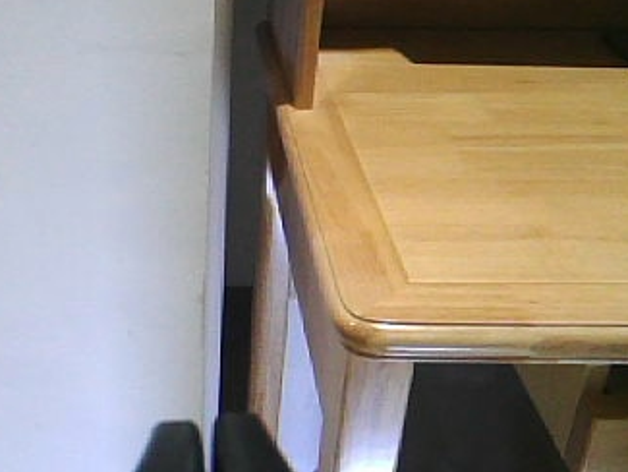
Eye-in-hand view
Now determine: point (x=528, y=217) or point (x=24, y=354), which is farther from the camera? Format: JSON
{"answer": "point (x=24, y=354)"}
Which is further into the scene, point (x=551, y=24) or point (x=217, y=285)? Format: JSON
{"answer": "point (x=551, y=24)"}
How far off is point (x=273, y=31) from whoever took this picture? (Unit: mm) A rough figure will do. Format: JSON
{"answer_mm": 837}
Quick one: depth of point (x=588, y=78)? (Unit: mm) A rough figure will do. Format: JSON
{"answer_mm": 853}
